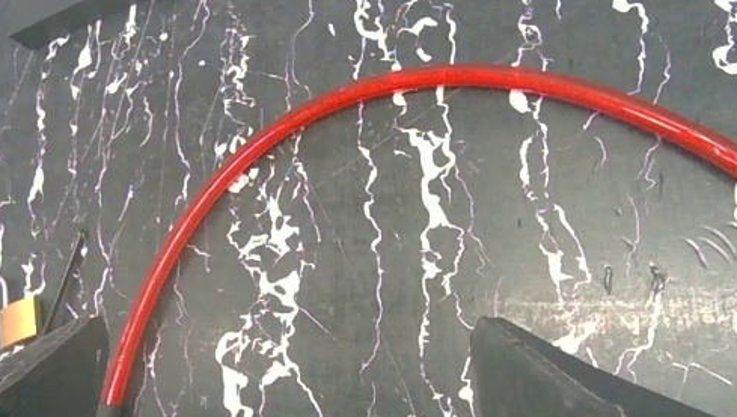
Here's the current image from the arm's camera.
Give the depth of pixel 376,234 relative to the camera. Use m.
The depth of pixel 376,234 is 0.383 m.
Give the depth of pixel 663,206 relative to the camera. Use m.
The depth of pixel 663,206 is 0.334 m.
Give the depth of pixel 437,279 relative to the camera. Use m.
The depth of pixel 437,279 is 0.362 m.
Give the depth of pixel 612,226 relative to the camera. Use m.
The depth of pixel 612,226 is 0.340 m.
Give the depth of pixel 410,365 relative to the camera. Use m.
The depth of pixel 410,365 is 0.353 m.
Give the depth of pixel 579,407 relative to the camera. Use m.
The depth of pixel 579,407 is 0.095 m.
